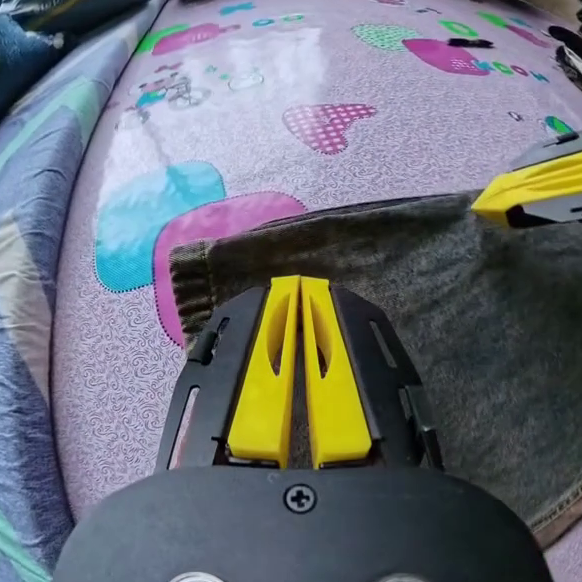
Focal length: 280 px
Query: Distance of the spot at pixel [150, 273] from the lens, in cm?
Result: 24.2
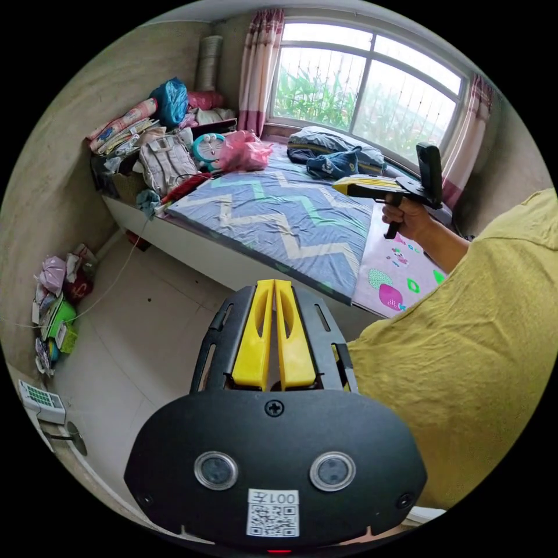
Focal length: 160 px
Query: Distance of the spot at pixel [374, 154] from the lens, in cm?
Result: 126.0
